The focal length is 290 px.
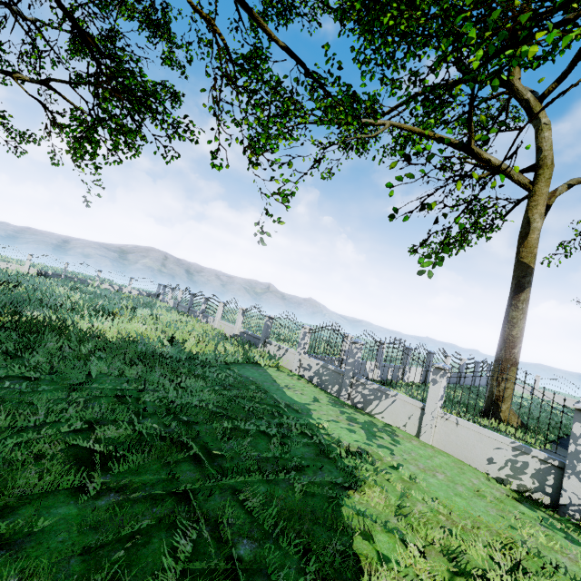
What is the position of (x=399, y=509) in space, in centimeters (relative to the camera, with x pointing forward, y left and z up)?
(474, -179, -358)

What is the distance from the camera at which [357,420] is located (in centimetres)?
895

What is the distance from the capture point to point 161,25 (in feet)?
74.1

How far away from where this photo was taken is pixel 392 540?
13.5 ft

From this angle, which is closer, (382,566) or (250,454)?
(382,566)

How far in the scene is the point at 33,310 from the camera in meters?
11.6

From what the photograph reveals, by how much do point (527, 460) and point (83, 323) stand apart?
15.9 meters

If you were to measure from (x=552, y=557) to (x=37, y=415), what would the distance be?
8814 mm

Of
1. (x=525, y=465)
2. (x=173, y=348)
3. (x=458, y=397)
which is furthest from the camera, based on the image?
(x=458, y=397)

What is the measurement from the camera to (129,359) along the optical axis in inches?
370

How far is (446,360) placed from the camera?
77.3 feet

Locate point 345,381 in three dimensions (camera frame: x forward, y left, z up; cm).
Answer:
(1141, -216, -358)

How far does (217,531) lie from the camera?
11.6 feet

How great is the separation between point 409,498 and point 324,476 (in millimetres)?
1587

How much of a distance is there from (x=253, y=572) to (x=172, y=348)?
9559 mm

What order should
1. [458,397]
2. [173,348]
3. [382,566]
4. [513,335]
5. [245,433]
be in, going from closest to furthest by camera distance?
1. [382,566]
2. [245,433]
3. [173,348]
4. [513,335]
5. [458,397]

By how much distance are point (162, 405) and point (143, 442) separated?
1.92m

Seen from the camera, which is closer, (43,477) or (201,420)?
(43,477)

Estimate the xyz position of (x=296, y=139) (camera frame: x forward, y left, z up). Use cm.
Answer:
(1506, -31, 784)

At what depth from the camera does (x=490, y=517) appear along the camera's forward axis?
17.4 ft

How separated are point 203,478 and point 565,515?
772 centimetres

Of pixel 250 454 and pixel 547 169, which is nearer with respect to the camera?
pixel 250 454

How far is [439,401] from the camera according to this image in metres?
8.75
